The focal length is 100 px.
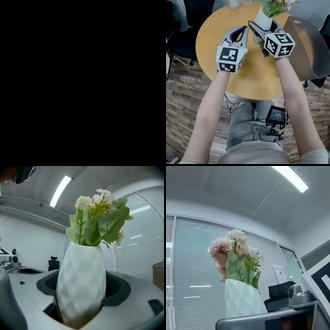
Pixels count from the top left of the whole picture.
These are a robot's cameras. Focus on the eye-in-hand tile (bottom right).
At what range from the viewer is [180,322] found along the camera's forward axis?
1.808 ft

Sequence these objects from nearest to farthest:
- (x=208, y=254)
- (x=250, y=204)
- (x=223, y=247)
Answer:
(x=223, y=247) → (x=208, y=254) → (x=250, y=204)

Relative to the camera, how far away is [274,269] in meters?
1.850

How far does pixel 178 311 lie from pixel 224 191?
2.663 metres

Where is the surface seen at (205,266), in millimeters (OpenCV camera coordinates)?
(-458, 183, 1045)

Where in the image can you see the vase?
(242, 299)

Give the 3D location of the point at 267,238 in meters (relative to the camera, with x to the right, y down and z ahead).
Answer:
(0.418, -0.216, 2.366)

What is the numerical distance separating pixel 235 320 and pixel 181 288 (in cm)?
90.3

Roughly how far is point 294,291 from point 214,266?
107.6cm

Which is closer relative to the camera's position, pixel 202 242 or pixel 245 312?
pixel 245 312

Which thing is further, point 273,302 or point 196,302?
point 273,302

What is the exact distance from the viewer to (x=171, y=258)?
0.849m

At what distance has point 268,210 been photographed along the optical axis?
3.261 m

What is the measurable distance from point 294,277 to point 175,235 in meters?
2.411

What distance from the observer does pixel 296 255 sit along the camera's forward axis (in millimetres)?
3118

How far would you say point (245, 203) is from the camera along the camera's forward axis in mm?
2894

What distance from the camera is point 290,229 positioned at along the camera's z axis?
3.689m

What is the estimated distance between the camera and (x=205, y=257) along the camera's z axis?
1125 mm
